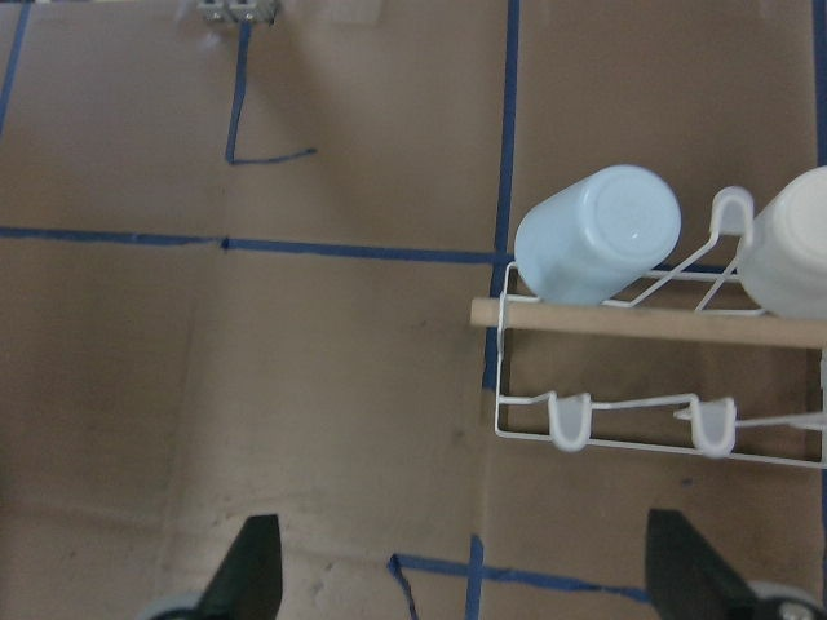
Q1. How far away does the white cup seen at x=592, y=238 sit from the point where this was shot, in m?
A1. around 0.304 m

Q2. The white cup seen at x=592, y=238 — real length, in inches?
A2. around 3.9 in

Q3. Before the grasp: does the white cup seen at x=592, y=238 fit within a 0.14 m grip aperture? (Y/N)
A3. Y

